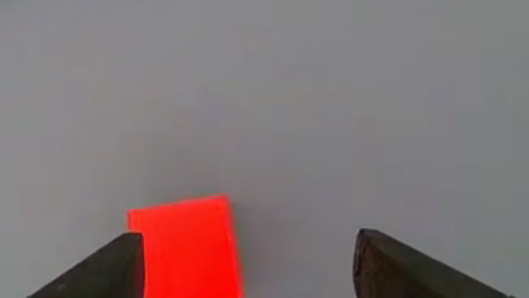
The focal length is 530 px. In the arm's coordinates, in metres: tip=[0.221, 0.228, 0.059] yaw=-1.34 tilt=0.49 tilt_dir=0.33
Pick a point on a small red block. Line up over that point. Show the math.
Small red block: pixel (188, 256)
Going straight down, the gripper lands at: (243, 254)
Offset right in the picture ~ -0.016 m
Offset up in the picture ~ 0.000 m
Picture right, in the arm's axes = (cos(yaw), sin(yaw)) = (cos(-1.34), sin(-1.34)) = (0.229, -0.973)
Picture up, in the arm's axes = (-sin(yaw), cos(yaw)) = (0.973, 0.229)
Move = offset right * picture right + offset up * picture up = -0.016 * (0.229, -0.973) + 0.000 * (0.973, 0.229) = (-0.004, 0.016) m
New position = tip + move = (0.221, 0.228) + (-0.004, 0.016) = (0.217, 0.244) m
Distance to move = sqrt((-0.004)**2 + 0.016**2) = 0.016 m
Lined up before moving (within 0.02 m)? 0.016 < 0.02, so yes
